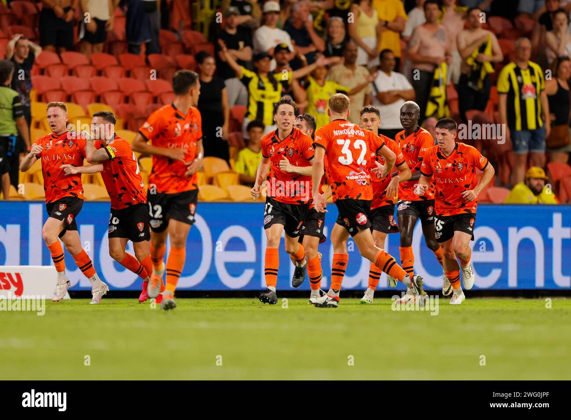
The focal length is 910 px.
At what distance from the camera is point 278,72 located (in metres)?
16.0

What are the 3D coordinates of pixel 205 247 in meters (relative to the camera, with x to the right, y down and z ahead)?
(-1.17, 0.54, 13.28)

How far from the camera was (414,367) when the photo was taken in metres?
5.61

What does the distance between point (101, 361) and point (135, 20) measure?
38.5ft

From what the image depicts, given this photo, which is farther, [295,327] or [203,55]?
[203,55]

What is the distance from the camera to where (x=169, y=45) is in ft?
57.2

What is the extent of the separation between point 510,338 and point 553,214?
22.5ft

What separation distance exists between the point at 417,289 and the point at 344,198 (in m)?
1.31

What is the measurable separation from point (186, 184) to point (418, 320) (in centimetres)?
266

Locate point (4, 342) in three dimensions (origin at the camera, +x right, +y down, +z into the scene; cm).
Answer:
(-211, 99, 683)

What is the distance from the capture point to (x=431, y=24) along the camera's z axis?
17.2m

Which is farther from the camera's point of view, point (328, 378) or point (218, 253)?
point (218, 253)

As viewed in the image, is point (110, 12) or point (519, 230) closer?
point (519, 230)

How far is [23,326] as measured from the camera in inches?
313

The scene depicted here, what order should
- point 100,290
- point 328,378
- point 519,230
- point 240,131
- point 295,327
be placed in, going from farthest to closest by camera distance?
point 240,131 > point 519,230 > point 100,290 > point 295,327 > point 328,378

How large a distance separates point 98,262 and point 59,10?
5412 mm

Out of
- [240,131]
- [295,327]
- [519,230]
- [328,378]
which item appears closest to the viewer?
[328,378]

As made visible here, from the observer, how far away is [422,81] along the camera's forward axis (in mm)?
16922

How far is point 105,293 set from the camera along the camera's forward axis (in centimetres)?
1210

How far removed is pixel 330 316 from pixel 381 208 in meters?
2.86

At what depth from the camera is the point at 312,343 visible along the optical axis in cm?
682

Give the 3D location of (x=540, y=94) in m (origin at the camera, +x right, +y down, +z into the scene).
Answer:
(4.73, -2.14, 16.80)

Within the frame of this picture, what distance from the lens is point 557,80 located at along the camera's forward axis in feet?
57.2
